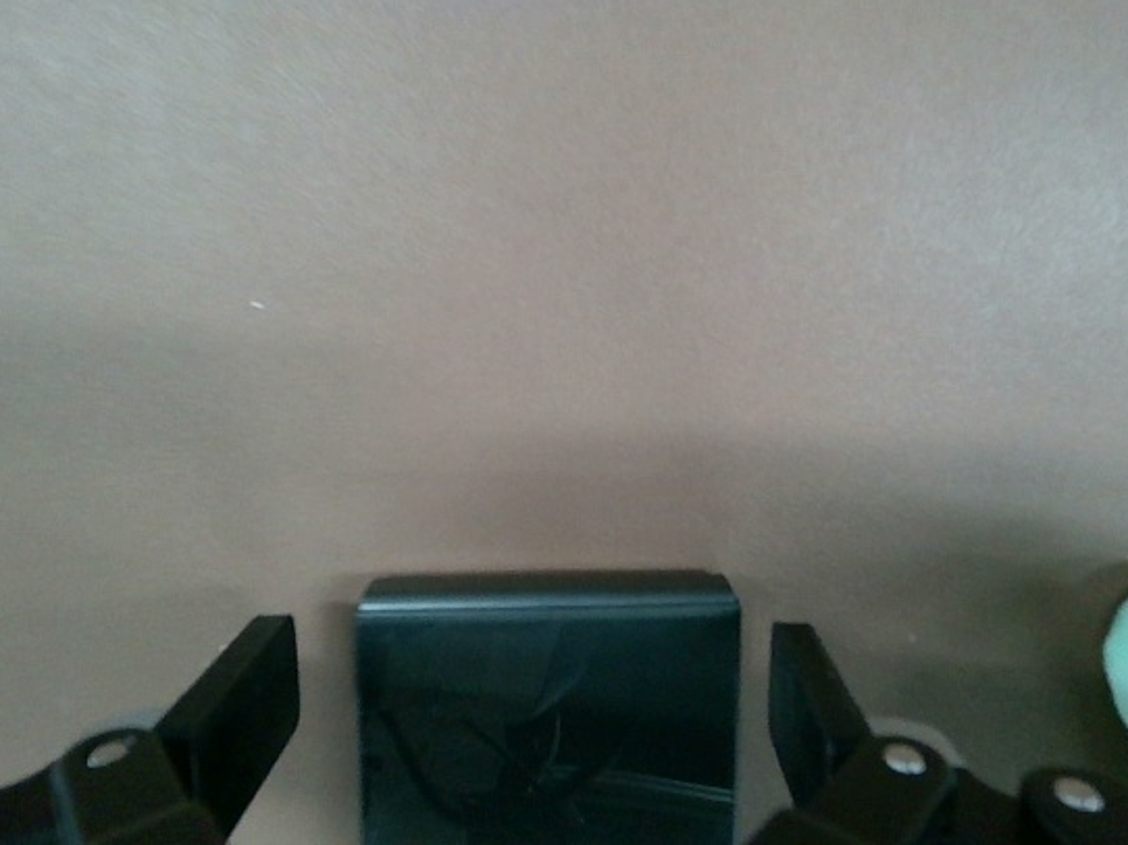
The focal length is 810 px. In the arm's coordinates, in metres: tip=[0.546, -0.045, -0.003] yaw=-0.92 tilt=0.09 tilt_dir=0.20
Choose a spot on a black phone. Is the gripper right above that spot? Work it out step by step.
Black phone: at (546, 712)
Going straight down, the gripper lands at: (541, 641)
Offset right in the picture ≈ 0.001 m
Offset up in the picture ≈ -0.010 m
Picture right, in the arm's axes = (cos(yaw), sin(yaw)) = (cos(-0.92), sin(-0.92)) = (0.606, -0.796)
Picture up, in the arm's axes = (-sin(yaw), cos(yaw)) = (0.796, 0.606)
Move = offset right × picture right + offset up × picture up = 0.001 × (0.606, -0.796) + (-0.010) × (0.796, 0.606) = (-0.007, -0.007) m
Goal = tip + move = (0.546, -0.045) + (-0.007, -0.007) = (0.539, -0.052) m
Distance to move = √((-0.007)² + (-0.007)²) = 0.010 m
Lined up (within 0.02 m)? 0.010 < 0.02, so yes
